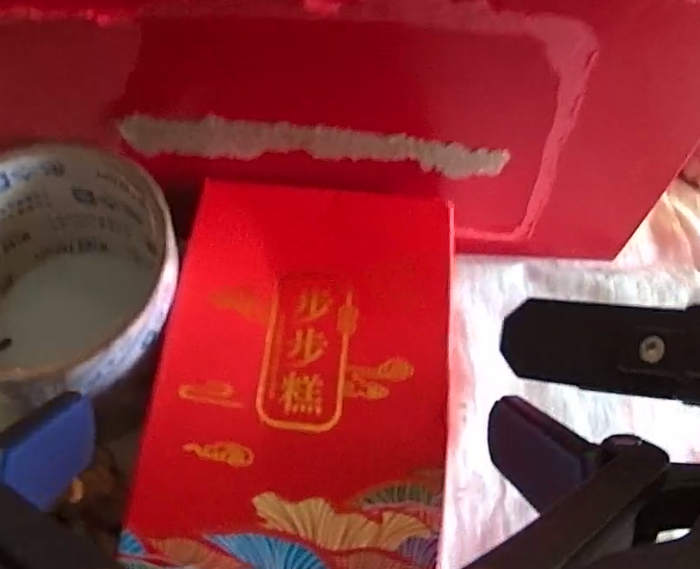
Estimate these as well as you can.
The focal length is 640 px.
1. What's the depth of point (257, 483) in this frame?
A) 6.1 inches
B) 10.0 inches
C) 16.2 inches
A
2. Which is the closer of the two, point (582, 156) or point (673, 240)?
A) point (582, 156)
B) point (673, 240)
A
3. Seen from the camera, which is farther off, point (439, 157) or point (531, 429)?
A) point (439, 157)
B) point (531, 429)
A
